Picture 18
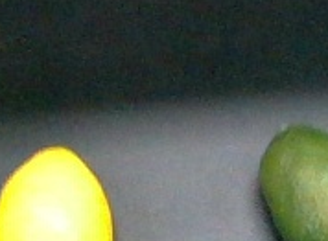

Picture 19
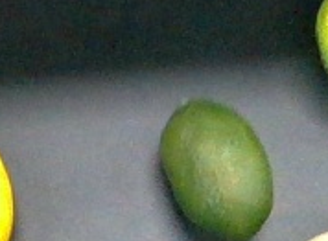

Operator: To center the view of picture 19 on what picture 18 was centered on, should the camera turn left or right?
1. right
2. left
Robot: 2
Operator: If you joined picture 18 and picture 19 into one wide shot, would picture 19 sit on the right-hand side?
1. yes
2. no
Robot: 1
